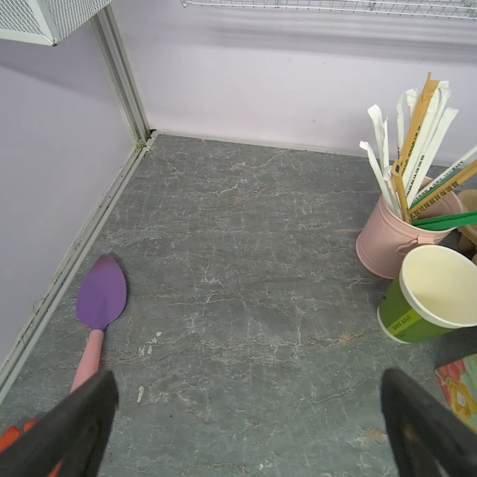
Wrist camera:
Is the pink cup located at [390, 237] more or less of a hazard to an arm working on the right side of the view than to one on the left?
more
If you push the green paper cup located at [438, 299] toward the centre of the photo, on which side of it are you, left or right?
right
